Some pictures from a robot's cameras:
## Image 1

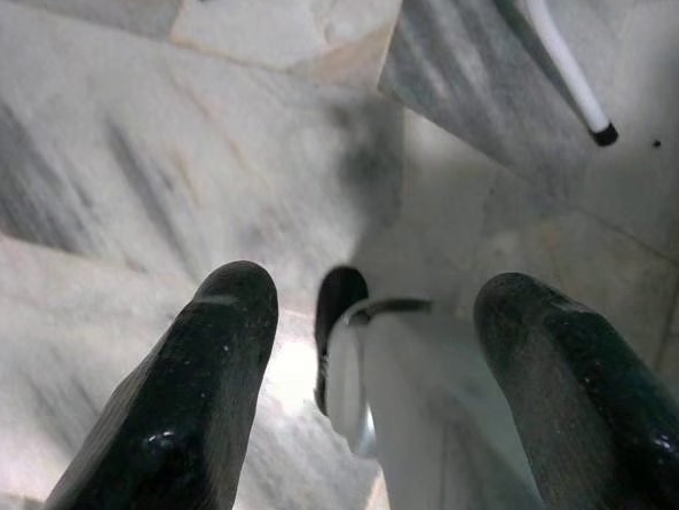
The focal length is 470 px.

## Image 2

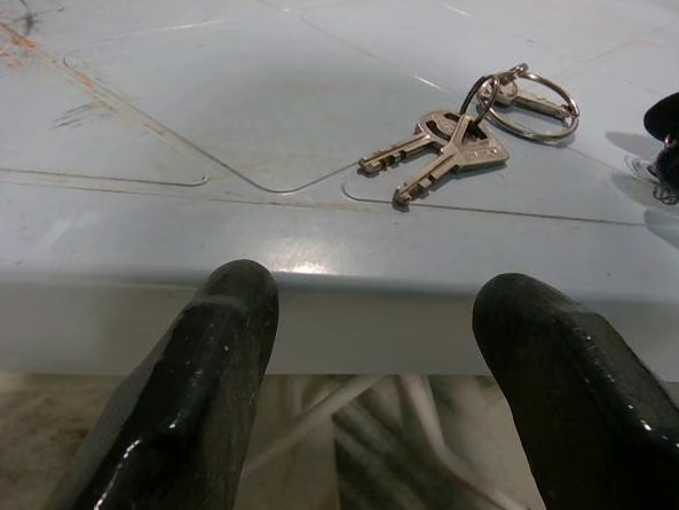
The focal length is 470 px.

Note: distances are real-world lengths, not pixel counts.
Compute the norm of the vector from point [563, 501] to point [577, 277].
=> approx 7.6 cm
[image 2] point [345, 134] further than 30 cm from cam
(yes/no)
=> No.
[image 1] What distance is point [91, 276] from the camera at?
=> It's about 62.8 cm away.
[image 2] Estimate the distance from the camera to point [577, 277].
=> It's about 13.2 cm away.
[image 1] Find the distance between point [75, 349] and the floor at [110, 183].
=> Around 22.8 cm.
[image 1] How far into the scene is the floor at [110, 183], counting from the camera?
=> Approximately 63.1 cm.
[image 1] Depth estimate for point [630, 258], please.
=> I'd estimate 64.1 cm.
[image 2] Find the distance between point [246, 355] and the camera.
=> 7.8 cm or so.
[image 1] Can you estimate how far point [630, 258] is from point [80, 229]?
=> Estimated: 75.8 cm.
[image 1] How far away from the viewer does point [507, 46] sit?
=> Approximately 64.1 cm.
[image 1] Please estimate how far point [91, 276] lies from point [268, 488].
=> I'd say 37.2 cm.
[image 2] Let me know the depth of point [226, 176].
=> It's about 13.6 cm away.
